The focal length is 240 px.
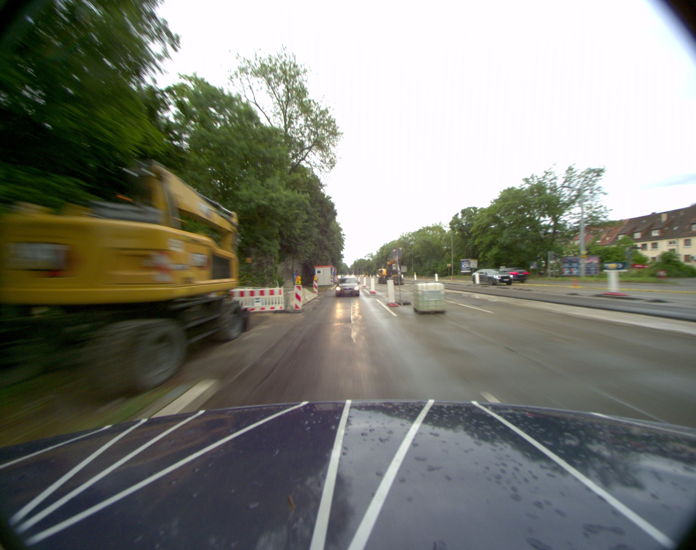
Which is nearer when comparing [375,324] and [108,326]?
[108,326]

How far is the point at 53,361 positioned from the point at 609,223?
157 feet

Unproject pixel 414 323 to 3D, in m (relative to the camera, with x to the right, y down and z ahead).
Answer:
(2.24, 1.57, 8.35)

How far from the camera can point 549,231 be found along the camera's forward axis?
3441 cm

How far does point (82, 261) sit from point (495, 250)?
45.0 meters

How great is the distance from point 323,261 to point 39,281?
38.0 metres

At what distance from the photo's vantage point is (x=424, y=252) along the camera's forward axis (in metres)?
71.7

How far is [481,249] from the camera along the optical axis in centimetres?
4325

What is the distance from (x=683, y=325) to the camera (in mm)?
6676

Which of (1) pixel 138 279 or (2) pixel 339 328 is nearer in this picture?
(1) pixel 138 279

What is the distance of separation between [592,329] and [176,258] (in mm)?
10042

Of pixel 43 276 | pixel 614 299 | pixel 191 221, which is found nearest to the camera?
pixel 43 276

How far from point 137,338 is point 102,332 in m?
0.70

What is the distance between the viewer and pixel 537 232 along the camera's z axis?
35.5m

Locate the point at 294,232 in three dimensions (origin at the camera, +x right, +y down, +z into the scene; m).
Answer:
(-3.98, -3.31, 17.81)

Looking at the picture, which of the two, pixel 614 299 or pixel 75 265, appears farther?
pixel 614 299

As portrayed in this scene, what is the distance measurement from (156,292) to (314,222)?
25.3 m

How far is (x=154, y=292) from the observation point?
3.73m

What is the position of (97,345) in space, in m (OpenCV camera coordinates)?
(-3.60, 0.96, 3.50)

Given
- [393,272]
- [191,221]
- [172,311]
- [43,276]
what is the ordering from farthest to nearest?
[393,272], [191,221], [172,311], [43,276]

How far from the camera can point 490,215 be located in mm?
41453

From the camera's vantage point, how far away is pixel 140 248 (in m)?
3.61

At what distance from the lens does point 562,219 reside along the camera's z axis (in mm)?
30993
